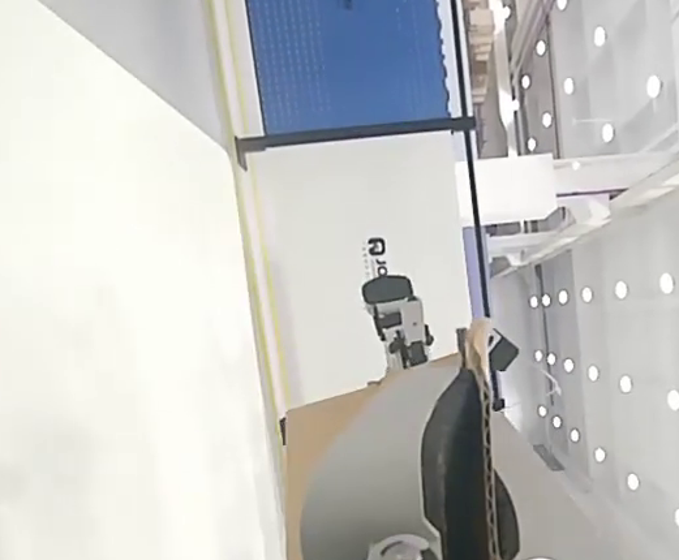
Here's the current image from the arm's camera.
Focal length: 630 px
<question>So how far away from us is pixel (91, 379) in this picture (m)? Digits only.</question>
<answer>0.43</answer>
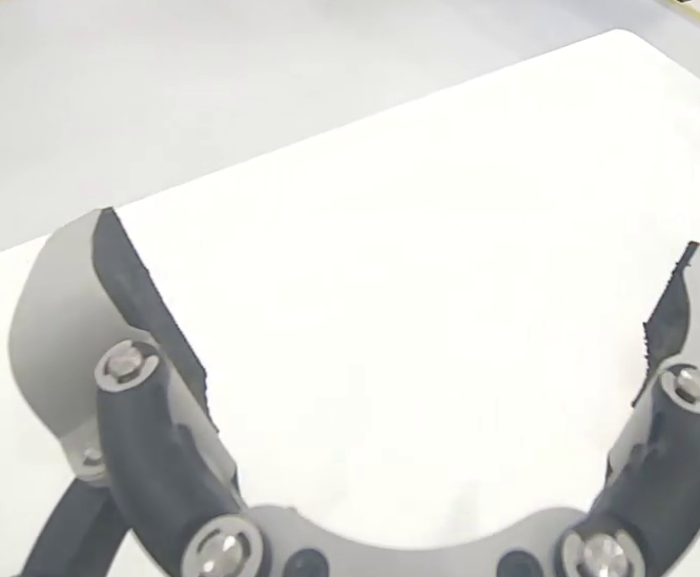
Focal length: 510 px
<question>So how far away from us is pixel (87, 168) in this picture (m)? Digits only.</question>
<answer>1.14</answer>
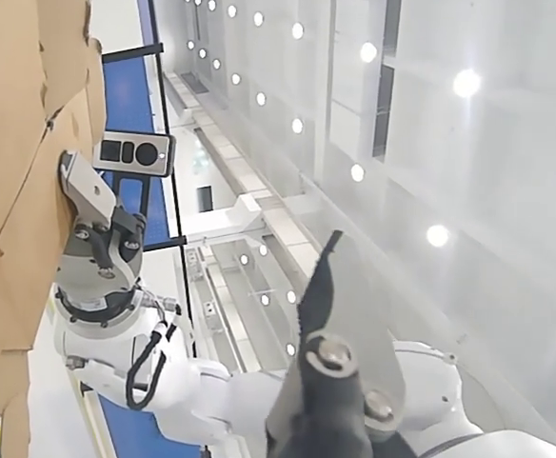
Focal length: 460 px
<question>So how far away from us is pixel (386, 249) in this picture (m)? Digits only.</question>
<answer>6.18</answer>
